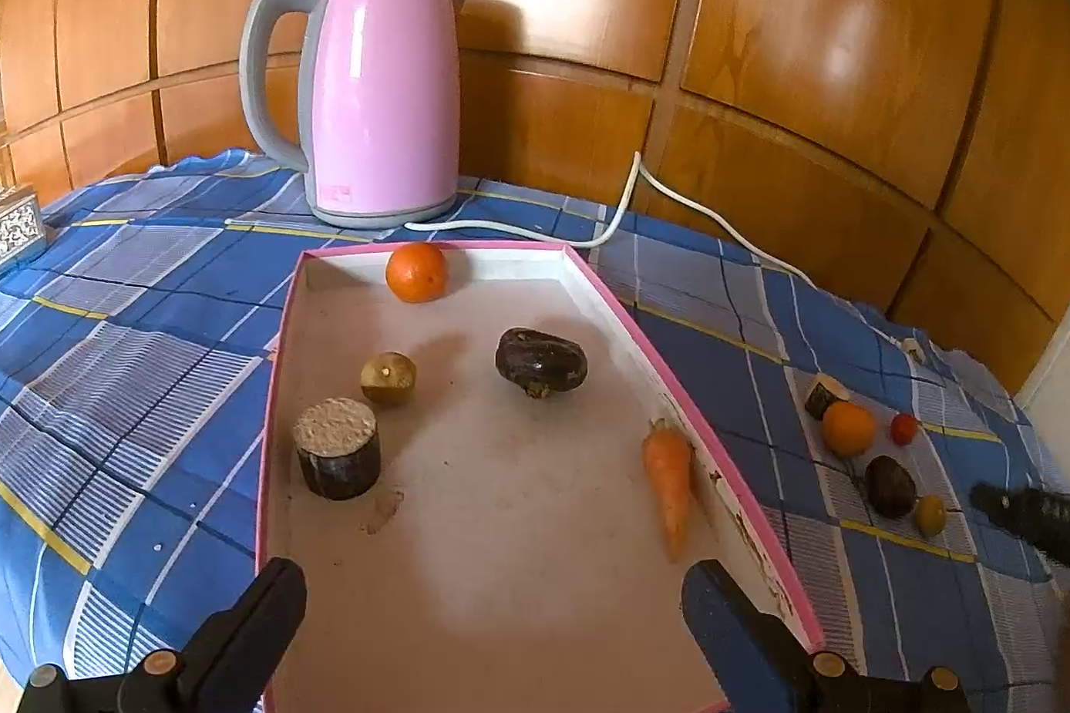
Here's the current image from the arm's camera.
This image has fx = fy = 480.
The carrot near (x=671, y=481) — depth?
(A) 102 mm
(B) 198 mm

(B) 198 mm

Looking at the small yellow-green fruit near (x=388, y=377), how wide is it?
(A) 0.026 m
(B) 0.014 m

(A) 0.026 m

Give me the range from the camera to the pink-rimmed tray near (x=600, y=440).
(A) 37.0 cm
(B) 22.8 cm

(B) 22.8 cm

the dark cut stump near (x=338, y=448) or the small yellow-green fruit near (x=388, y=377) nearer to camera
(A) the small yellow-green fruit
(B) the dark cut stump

(B) the dark cut stump

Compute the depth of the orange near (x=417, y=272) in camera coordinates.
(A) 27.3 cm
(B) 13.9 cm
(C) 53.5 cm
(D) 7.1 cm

(A) 27.3 cm

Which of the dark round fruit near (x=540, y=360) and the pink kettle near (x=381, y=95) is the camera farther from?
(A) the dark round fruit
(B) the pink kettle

(B) the pink kettle

